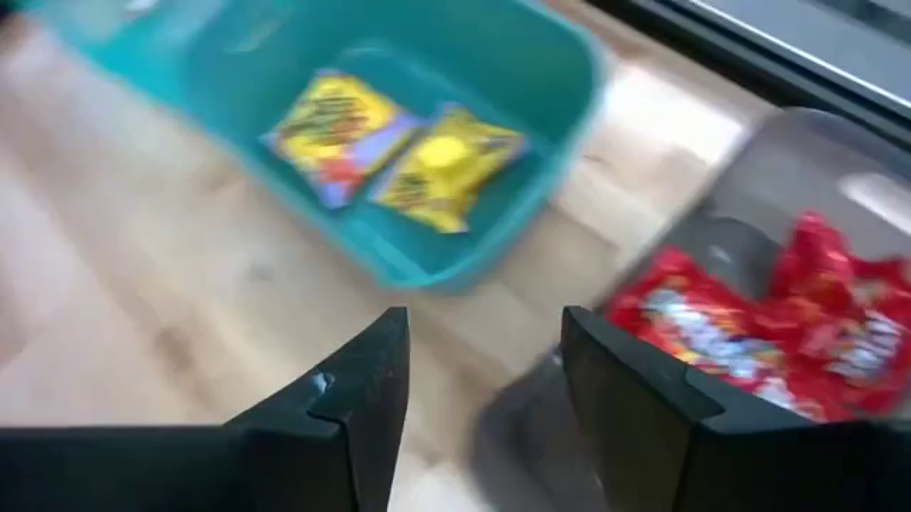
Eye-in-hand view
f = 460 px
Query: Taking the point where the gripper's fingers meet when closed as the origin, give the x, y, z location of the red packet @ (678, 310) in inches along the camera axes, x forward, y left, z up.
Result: 3.9, -3.6, -0.3
